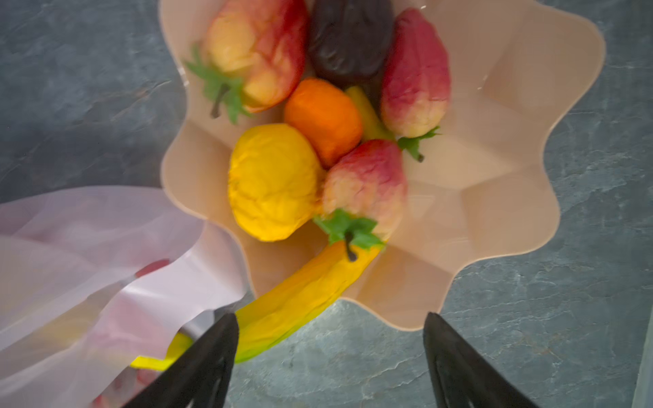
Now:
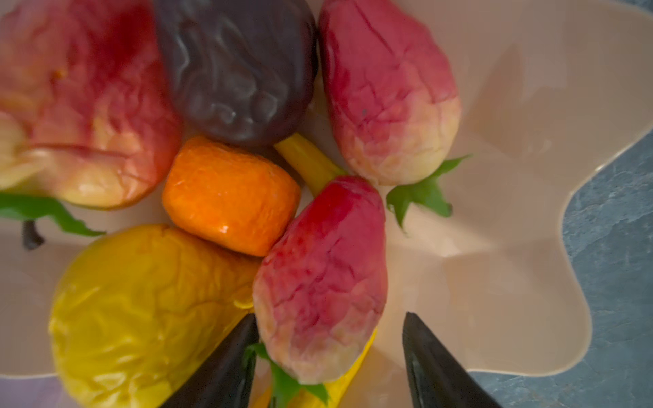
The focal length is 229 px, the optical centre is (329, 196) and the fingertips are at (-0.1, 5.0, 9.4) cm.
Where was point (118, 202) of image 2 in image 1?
[266, 102]
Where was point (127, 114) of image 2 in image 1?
[289, 49]
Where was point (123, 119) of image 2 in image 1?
[287, 51]
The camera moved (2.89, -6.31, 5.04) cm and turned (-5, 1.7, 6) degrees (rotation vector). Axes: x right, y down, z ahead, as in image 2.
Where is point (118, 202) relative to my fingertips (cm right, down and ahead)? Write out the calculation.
In image 1: (266, 102)
Lens distortion: small
Corrected for the turn = (266, 102) rotated by (5, -1.7, -6) degrees = (245, 85)
Shift in x = 245 − 118 = 127 px
Pixels from centre = 245 − 329 = -84 px
Depth = (focal length × move right − pixels from centre × move ahead) ÷ shift = (229 × 2.89 − (-84) × 5.04) ÷ 127 = (661.81 − (-423.36)) ÷ 127 = 1085.17 ÷ 127 = 8.5 cm
Right of the camera = (x − centre x) × depth ÷ focal length = (118 − 329) × 8.5 ÷ 229 = -7.8 cm
Down from the camera = (y − centre y) × depth ÷ focal length = (202 − 196) × 8.5 ÷ 229 = 0.2 cm
From the fingertips = (right, down, depth) − fingertips = (-7.8, 0.2, 8.5) − (-0.1, 5.0, 9.4) = (-7.7, -4.8, -0.9) cm
Is that point where the fingertips would close? no
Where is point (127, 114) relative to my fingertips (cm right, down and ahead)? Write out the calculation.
In image 1: (289, 49)
Lens distortion: small
Corrected for the turn = (289, 49) rotated by (5, -1.7, -6) degrees = (262, 24)
Shift in x = 262 − 127 = 135 px
Pixels from centre = 262 − 329 = -67 px
Depth = (focal length × move right − pixels from centre × move ahead) ÷ shift = (229 × 2.89 − (-67) × 5.04) ÷ 135 = (661.81 − (-337.68)) ÷ 135 = 999.49 ÷ 135 = 7.4 cm
Right of the camera ≈ -6.6 cm
Down from the camera ≈ -2.5 cm
From the fingertips = (right, down, depth) − fingertips = (-6.6, -2.5, 7.4) − (-0.1, 5.0, 9.4) = (-6.5, -7.5, -2.0) cm
Is that point where the fingertips would close? no
